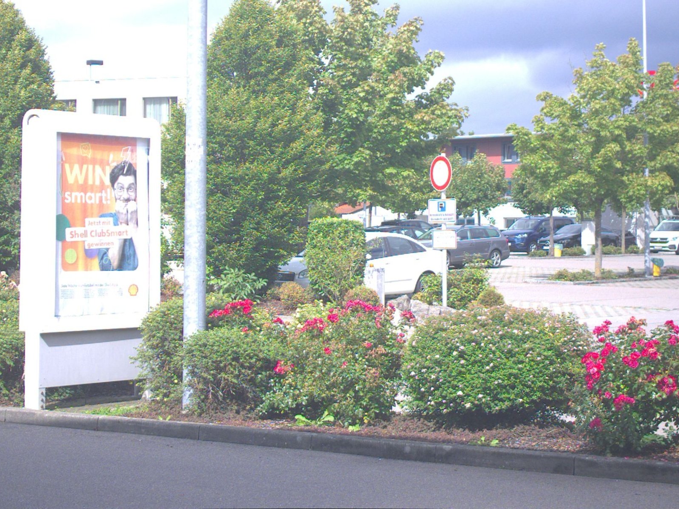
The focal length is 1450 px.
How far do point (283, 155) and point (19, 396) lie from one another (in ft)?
43.9

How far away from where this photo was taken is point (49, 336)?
42.7ft

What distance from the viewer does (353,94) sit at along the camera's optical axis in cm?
2928

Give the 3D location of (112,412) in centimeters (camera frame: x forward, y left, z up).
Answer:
(1238, 194, -134)

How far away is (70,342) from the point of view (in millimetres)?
13151

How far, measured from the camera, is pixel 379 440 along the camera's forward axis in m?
10.3

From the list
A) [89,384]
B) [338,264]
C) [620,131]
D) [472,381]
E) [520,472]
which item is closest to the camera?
[520,472]

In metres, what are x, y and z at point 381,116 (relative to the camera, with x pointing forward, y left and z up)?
(29.56, -0.86, 2.79)

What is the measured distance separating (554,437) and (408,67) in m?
21.8

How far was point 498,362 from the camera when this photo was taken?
10.2 m

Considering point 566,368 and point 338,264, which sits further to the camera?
point 338,264

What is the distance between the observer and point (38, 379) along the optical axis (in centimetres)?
1308

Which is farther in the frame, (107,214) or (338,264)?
(338,264)

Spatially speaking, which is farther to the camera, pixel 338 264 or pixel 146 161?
pixel 338 264

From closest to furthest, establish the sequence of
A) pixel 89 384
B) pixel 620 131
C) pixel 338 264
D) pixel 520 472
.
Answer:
1. pixel 520 472
2. pixel 89 384
3. pixel 338 264
4. pixel 620 131

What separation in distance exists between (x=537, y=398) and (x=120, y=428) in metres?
3.32

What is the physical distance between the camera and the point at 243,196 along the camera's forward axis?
2730 centimetres

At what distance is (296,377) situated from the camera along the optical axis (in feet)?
38.0

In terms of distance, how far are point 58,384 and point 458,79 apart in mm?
20833

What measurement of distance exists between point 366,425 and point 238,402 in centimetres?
143

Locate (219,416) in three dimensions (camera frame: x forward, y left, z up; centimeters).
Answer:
(1162, 96, -129)

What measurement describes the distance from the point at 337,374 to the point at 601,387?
7.50ft

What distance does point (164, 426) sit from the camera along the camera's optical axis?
11.2m
